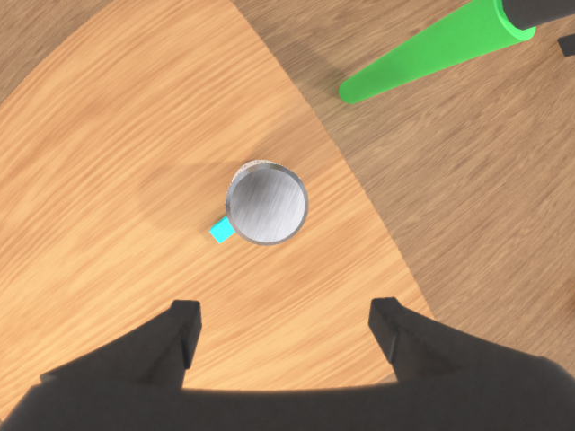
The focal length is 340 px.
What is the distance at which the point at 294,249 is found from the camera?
40.1 cm

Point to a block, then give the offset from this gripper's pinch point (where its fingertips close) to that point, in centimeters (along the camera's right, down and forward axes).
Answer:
(222, 230), offset (-7.1, -2.0, 24.5)

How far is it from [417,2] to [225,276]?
1352 mm

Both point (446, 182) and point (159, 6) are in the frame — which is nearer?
point (159, 6)

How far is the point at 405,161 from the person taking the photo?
1264mm

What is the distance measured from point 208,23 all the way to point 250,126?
13.1 centimetres

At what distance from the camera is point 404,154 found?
1.259m

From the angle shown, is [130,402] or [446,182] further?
[446,182]

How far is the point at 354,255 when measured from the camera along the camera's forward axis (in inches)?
16.23

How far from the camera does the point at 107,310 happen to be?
0.387 metres

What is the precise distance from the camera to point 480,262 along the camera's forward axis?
1397 mm

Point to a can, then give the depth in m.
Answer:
(266, 203), 0.264 m

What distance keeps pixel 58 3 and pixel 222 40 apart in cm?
123.0

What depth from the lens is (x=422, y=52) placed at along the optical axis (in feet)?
1.930

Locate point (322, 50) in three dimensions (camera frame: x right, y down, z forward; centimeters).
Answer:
(13.3, -59.8, 114.9)

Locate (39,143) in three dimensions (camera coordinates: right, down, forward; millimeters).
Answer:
(-303, -90, 338)

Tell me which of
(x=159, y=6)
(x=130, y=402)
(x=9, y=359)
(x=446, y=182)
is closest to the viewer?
(x=130, y=402)

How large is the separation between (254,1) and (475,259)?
4.611ft

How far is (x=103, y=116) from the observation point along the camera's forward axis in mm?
344
